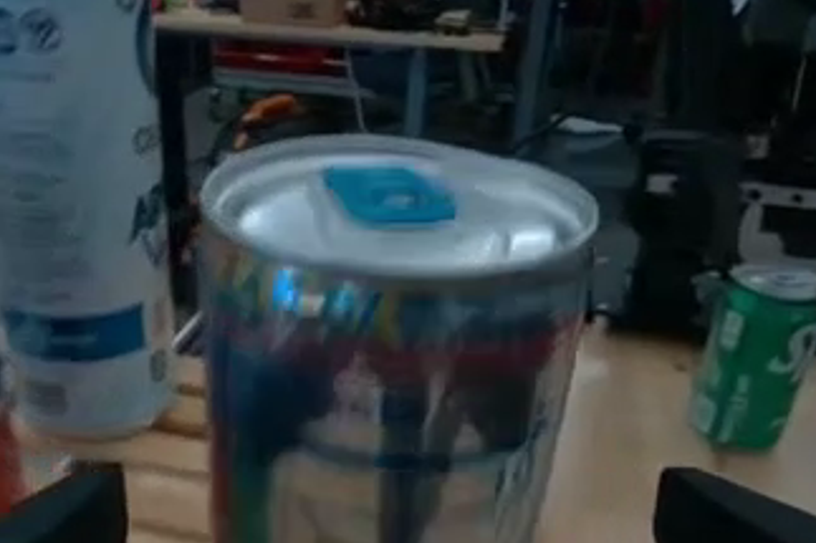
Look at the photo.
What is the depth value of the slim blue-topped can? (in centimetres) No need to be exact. 10 cm.
